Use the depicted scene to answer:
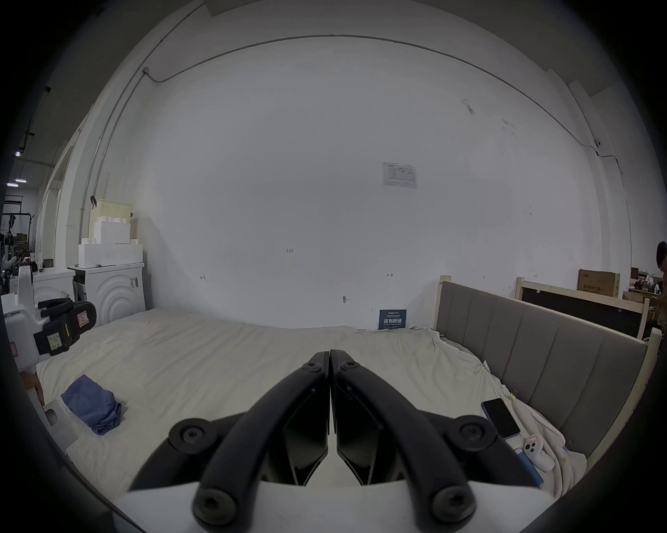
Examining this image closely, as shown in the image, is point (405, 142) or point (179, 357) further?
point (405, 142)

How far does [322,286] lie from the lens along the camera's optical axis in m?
1.180

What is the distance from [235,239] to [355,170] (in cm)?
87.8

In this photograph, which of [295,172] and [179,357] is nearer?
[179,357]

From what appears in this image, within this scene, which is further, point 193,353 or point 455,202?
point 455,202

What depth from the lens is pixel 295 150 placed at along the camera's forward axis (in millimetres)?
1125

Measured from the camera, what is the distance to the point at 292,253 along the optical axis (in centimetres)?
117.0

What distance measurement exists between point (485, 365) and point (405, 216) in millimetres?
925

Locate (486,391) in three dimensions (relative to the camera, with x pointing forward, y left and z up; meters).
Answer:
(0.434, -0.502, -0.411)

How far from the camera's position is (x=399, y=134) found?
3.616 ft

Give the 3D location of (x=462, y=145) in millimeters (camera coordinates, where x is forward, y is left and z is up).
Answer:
(1088, -964, 909)

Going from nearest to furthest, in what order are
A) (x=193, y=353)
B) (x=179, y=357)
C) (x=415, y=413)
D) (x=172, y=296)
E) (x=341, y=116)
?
(x=415, y=413), (x=179, y=357), (x=193, y=353), (x=341, y=116), (x=172, y=296)

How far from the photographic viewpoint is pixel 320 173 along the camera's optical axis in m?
1.134

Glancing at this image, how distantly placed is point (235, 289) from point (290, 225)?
1.841 feet

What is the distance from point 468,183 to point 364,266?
3.211 ft

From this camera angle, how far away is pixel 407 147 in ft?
3.641

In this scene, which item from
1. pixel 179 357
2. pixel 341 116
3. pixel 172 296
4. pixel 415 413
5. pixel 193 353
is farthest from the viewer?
pixel 172 296

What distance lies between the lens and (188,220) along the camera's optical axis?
1.167m

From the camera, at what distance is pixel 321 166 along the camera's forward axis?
3.711ft

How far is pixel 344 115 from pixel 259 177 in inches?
28.58

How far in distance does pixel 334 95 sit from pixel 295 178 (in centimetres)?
74.1

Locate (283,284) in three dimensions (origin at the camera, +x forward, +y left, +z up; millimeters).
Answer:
(1182, 310, -108)

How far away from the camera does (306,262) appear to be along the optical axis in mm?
1173
